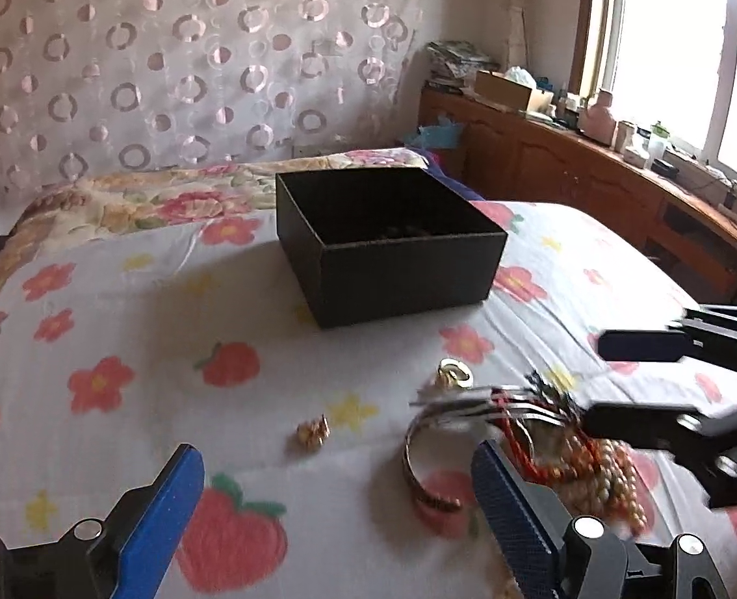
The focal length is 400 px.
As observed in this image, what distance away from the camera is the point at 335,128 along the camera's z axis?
6.643 ft

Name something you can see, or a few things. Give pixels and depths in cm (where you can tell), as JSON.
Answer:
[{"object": "wooden counter", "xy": [598, 172], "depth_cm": 127.0}, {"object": "black open box", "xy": [391, 244], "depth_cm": 21.9}, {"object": "silver bangle", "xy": [424, 477]}]

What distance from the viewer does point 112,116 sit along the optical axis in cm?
148.3

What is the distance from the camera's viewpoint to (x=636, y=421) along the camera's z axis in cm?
12.8

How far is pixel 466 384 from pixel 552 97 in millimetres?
1953

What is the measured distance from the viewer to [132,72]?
4.636ft

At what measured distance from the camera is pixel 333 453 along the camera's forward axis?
0.17m

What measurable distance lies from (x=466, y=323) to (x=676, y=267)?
1260mm

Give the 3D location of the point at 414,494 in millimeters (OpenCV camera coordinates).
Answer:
(21, 84, 159)

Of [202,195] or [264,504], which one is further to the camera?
[202,195]

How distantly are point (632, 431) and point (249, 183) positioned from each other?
1.20 m

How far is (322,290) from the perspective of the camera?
0.22m

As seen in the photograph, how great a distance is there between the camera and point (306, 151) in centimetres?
205.9

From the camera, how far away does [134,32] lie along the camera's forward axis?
1.30 m

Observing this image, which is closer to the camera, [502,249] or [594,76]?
[502,249]

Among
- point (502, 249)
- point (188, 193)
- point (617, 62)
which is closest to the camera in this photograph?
point (502, 249)

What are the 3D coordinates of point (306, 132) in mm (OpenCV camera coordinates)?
(-316, -900, 1999)

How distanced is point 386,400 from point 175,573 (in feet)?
0.43
